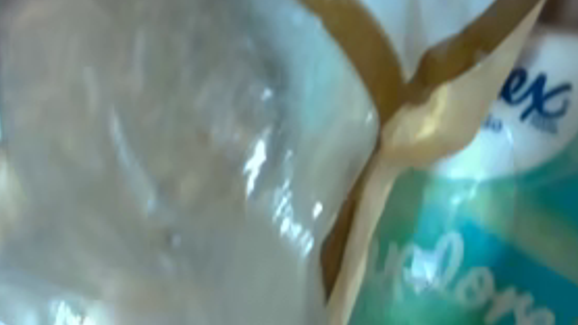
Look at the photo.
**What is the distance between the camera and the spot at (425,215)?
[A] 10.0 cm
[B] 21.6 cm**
A

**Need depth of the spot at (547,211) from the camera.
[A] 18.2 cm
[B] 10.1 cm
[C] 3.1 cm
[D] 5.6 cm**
B

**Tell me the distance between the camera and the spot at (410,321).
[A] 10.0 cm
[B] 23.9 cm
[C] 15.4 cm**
A

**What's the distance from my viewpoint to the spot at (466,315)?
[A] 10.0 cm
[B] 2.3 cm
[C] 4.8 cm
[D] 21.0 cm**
A

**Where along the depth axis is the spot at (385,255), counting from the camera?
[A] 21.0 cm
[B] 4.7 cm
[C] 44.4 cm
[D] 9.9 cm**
D

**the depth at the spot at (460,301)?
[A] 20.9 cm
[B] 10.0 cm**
B

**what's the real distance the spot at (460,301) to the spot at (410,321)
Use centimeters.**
0.8 cm

